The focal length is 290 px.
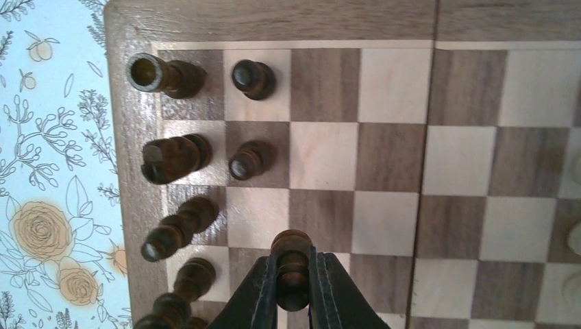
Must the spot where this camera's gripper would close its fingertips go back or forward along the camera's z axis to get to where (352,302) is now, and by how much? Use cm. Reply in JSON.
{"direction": "back", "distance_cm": 3.4}

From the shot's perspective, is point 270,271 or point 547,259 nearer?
point 270,271

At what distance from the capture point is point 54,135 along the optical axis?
0.168 meters

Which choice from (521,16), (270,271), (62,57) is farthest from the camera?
(62,57)

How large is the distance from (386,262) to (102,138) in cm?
16.7

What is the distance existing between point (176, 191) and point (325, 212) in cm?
7.2

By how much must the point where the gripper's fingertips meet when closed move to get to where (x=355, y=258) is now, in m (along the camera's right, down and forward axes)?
(0.028, 0.009, 0.044)

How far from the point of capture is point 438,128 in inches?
4.94

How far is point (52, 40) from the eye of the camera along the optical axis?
0.518ft

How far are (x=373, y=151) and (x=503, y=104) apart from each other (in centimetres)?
5.6

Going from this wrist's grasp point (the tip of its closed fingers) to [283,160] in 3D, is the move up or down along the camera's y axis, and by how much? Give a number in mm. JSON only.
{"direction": "up", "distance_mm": 37}

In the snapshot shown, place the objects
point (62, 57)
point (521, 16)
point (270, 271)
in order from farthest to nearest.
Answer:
point (62, 57) → point (521, 16) → point (270, 271)

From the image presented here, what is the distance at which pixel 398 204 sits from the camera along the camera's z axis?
133 mm

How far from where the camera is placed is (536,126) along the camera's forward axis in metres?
0.122

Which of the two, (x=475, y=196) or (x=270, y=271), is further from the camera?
(x=475, y=196)

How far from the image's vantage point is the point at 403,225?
0.134 m

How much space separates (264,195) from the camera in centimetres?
13.8

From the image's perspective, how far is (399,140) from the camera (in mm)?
128

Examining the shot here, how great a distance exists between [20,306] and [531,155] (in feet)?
0.995

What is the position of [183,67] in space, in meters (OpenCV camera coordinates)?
(-0.045, -0.041, 0.121)

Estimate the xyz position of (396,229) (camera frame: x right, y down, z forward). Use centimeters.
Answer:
(4.8, 2.9, 13.5)

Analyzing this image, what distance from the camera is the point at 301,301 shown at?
0.208 feet

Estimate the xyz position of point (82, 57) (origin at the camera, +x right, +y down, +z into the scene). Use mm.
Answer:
(-114, -59, 158)

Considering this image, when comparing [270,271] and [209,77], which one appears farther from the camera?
[209,77]

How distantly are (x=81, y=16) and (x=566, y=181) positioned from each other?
24.7cm

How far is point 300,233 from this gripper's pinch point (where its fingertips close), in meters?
0.017

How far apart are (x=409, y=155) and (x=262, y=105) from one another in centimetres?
6.8
